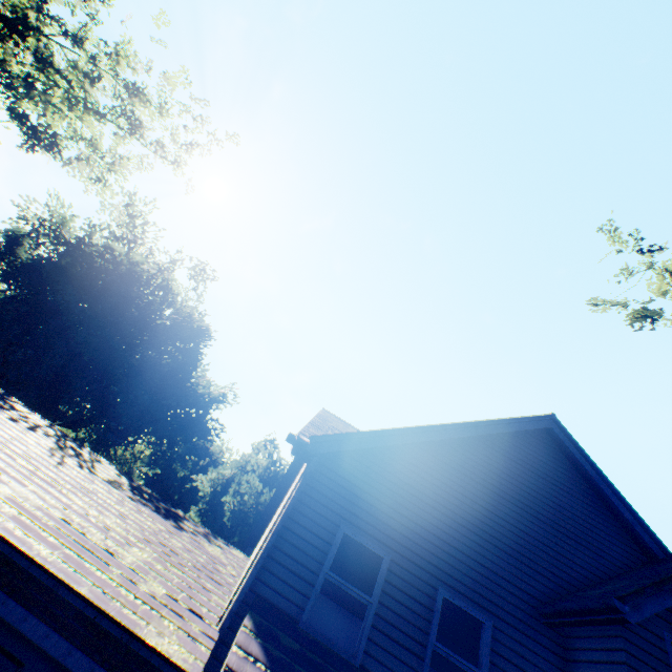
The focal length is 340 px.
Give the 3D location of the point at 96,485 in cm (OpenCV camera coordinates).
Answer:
(-531, 331, 743)

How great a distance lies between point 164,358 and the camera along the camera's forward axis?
116 feet

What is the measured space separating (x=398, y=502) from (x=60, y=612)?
5.45 metres

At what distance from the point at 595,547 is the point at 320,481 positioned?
20.8 ft

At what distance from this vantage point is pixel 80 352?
2984 cm

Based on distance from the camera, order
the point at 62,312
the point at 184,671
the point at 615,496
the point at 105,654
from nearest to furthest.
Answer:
1. the point at 184,671
2. the point at 105,654
3. the point at 615,496
4. the point at 62,312

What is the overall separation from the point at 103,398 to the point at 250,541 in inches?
1115

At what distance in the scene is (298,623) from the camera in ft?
16.7

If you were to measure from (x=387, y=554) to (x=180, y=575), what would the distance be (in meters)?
3.58

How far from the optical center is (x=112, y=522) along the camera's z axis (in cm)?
606

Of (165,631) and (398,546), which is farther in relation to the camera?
(398,546)

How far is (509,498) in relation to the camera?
7590 mm

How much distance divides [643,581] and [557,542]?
1.68 metres

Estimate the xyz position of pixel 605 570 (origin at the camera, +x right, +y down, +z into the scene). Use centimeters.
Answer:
(571, 497, 712)

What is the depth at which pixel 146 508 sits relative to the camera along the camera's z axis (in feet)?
26.6

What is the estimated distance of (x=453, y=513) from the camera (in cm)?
695

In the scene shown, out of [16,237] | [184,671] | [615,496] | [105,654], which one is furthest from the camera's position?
[16,237]

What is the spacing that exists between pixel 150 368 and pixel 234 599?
114 feet

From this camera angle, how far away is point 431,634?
5453mm

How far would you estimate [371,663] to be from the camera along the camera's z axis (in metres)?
5.05

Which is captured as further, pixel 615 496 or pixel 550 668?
pixel 615 496

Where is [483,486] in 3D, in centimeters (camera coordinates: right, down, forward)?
(333, 340, 759)

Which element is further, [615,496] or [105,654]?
[615,496]
